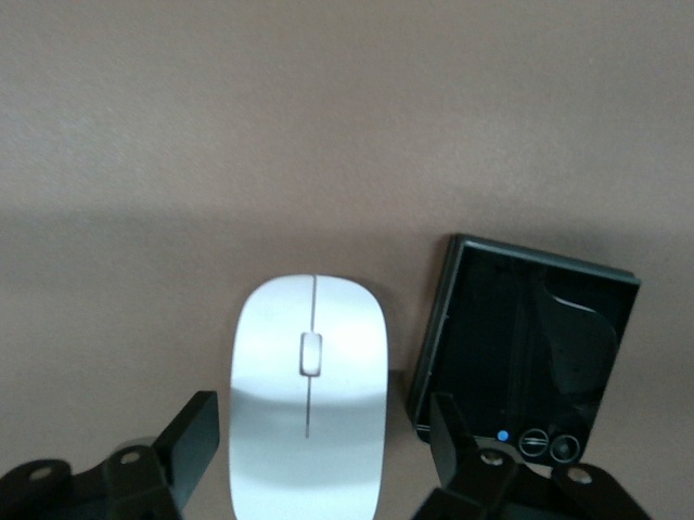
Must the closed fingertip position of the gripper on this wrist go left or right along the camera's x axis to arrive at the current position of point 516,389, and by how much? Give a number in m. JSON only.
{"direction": "right", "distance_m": 0.073}

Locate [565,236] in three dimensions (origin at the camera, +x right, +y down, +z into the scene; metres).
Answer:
(0.086, -0.011, 0.167)

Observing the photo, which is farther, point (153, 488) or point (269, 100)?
point (269, 100)

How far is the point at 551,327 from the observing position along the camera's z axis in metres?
0.157

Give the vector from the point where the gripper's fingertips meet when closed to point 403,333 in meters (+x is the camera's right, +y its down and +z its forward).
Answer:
(0.032, -0.035, 0.006)

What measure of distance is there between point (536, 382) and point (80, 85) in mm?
203

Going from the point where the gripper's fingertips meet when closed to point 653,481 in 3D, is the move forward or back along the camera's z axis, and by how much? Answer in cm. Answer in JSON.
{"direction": "forward", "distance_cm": 1.9}

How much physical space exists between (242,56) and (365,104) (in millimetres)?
49

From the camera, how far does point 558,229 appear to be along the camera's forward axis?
0.548ft

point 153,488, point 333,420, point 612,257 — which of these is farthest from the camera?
point 612,257

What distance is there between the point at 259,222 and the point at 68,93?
8.4 centimetres

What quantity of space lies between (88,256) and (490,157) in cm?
16.0

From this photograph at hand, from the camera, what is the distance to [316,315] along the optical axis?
0.486 feet

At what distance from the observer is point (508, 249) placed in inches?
6.04

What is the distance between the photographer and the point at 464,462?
11.2 centimetres

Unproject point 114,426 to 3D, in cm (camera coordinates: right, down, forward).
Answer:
(-9.7, 6.6, 17.0)

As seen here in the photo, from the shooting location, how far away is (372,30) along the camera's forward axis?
0.508 ft

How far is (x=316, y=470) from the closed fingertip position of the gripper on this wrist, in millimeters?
18

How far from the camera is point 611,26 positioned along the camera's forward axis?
158mm

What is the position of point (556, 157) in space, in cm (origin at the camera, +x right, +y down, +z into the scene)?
(8.1, -4.2, 16.3)

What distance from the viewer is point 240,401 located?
14.9 centimetres

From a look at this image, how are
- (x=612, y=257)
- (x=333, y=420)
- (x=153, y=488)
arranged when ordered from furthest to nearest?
(x=612, y=257) > (x=333, y=420) > (x=153, y=488)

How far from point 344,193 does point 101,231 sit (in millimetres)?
94

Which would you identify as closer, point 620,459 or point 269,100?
point 269,100

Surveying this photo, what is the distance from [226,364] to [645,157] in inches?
7.35

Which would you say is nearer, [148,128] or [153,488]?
[153,488]

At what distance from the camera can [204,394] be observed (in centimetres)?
15.1
